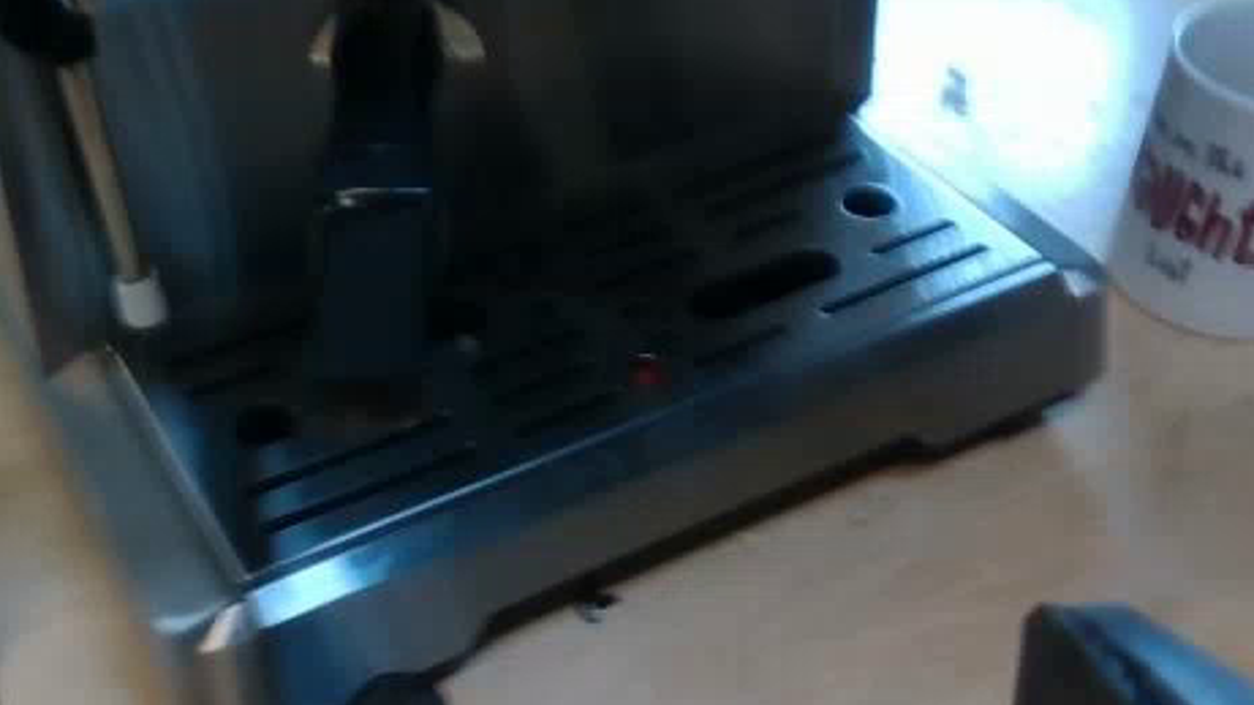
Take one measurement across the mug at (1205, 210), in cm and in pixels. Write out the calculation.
Physical size ≈ 11.3 cm
Edges: (1205, 6), (1205, 333)
Apparent size = 333 - 6 = 327 px
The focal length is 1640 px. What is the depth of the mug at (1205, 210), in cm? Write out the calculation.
Distance from the camera = focal length × physical size / apparent size = 1640 × 11.3 / 327 = 56.7 cm
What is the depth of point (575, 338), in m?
0.509
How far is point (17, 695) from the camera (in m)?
0.480
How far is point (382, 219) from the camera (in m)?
0.322
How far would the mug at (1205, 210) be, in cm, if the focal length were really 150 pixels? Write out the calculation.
Distance from the camera = focal length × physical size / apparent size = 150 × 11.3 / 327 = 5.2 cm
